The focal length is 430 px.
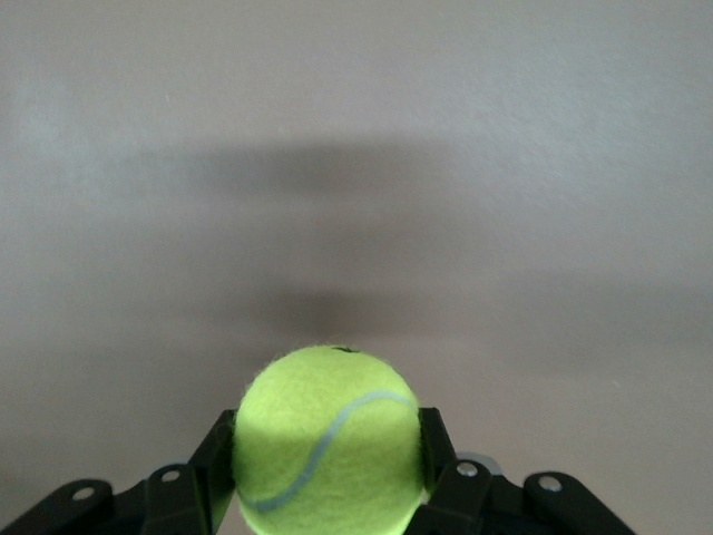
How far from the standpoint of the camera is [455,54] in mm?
240

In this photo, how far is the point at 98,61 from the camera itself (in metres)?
0.272

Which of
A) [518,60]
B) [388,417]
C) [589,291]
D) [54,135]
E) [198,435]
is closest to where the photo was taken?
[388,417]

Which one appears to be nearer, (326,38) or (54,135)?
(326,38)

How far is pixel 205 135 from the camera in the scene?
0.897ft

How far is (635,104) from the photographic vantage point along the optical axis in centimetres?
23.3

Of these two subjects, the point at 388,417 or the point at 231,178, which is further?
the point at 231,178

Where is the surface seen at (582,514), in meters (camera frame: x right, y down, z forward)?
(0.048, 0.053, 0.093)

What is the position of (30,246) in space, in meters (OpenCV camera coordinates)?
(-0.241, -0.016, 0.313)

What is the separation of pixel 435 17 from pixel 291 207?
138mm

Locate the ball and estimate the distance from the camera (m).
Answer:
(325,433), 0.120 m

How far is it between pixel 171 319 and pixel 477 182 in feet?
0.757

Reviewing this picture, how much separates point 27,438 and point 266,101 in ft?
1.135

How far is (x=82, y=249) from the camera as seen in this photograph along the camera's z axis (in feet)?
1.007

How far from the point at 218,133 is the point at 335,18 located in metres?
0.099

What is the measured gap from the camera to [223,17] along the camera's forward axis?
253 millimetres

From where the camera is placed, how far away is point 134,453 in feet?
1.140

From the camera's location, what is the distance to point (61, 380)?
1.114 ft
